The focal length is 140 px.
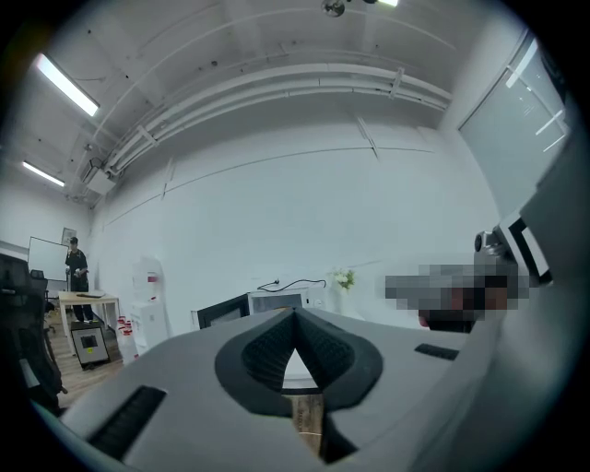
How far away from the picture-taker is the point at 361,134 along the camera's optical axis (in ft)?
4.30

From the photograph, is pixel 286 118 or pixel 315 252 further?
pixel 286 118

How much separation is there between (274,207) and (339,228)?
589mm

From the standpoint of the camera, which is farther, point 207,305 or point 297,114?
point 297,114

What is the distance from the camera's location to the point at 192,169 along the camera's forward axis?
1.46m

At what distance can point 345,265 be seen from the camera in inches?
41.23

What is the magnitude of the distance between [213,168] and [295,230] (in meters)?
1.25

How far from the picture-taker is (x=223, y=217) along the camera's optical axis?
49.29 inches

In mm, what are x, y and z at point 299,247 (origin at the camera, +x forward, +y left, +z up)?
(1117, -28, -95)

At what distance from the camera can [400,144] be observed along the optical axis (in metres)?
1.23

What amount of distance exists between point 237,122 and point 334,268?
222.9 centimetres

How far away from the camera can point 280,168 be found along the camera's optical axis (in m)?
1.29

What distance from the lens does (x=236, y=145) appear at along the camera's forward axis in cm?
144.1

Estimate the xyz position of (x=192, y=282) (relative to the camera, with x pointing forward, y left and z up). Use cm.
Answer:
(115.5, 102.1, -46.3)

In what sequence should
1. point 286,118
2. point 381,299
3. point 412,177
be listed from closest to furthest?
1. point 381,299
2. point 412,177
3. point 286,118

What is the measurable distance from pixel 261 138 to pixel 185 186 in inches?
43.00

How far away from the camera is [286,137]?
138.1 centimetres

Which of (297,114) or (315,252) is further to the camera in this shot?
(297,114)

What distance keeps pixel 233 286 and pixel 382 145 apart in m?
2.09

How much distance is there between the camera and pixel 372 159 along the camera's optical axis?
1.22 m

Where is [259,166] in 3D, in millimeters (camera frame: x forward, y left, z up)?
(1326, 372, 718)

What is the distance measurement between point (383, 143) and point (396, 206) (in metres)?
0.79

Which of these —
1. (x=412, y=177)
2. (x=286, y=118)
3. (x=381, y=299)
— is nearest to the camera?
(x=381, y=299)
